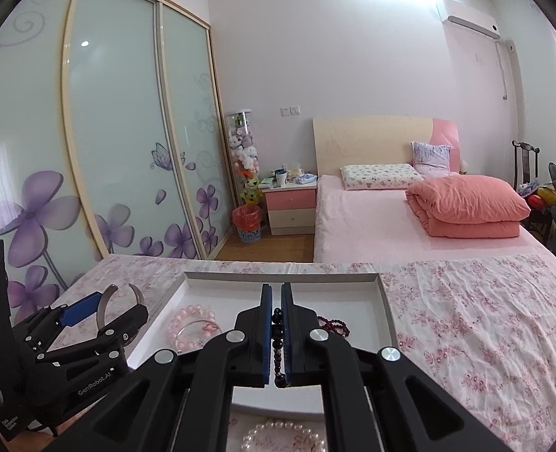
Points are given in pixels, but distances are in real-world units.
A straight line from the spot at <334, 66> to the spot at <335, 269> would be 208.3 centimeters long.
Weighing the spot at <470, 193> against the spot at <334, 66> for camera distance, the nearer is the spot at <470, 193>.
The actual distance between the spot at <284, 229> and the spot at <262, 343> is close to 201.9 centimeters.
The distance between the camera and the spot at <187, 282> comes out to 37.7 centimeters.
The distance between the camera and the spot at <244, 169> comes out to 208.7 centimeters.
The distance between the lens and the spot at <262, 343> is 7.6 centimeters.
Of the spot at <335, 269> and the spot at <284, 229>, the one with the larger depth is the spot at <284, 229>.
